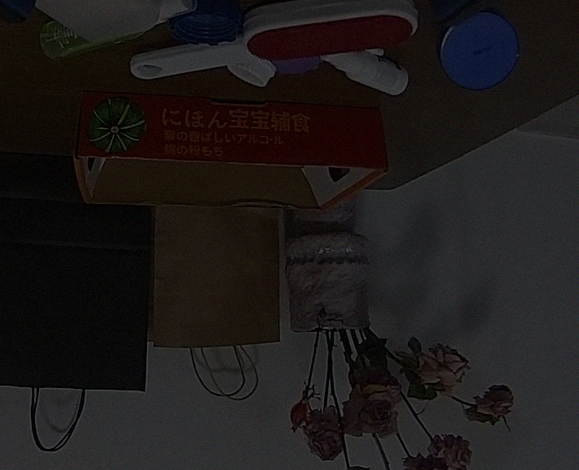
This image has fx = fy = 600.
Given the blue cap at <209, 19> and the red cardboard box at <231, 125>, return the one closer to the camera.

the blue cap

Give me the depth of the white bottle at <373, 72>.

about 500 mm

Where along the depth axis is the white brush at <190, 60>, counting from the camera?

about 465 mm

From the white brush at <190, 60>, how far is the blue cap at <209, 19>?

about 62 mm

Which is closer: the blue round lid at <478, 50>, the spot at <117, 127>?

the blue round lid at <478, 50>

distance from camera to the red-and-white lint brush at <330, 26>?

about 408 mm

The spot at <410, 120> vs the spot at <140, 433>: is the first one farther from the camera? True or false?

false

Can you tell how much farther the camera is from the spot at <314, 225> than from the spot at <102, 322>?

about 132 mm

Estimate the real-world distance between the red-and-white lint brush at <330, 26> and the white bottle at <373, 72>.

about 102 mm

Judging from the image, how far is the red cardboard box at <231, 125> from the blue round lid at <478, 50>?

about 266 mm

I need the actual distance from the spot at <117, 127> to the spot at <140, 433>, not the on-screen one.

about 531 mm

